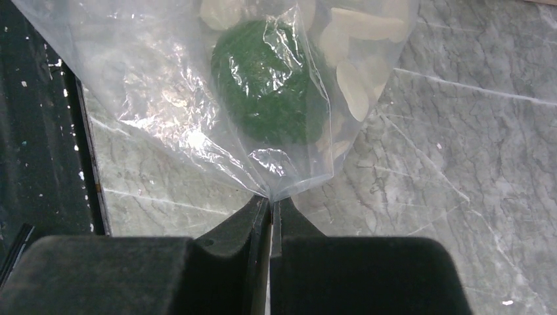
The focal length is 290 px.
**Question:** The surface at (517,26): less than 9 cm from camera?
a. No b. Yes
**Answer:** a

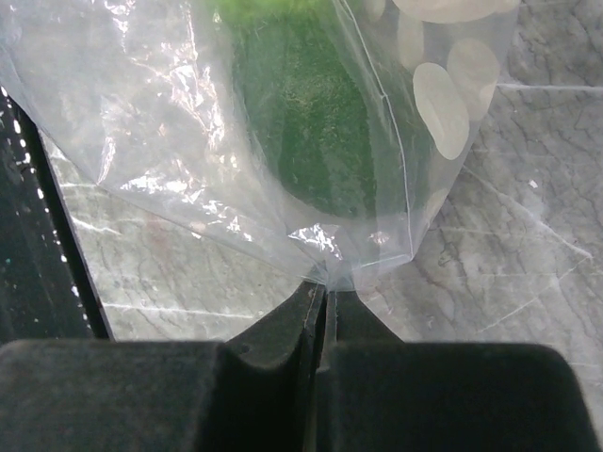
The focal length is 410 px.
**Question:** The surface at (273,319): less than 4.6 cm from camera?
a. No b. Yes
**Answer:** a

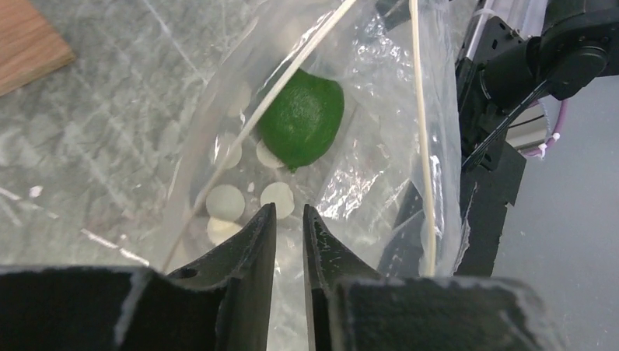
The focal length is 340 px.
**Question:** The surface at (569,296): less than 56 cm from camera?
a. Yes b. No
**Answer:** a

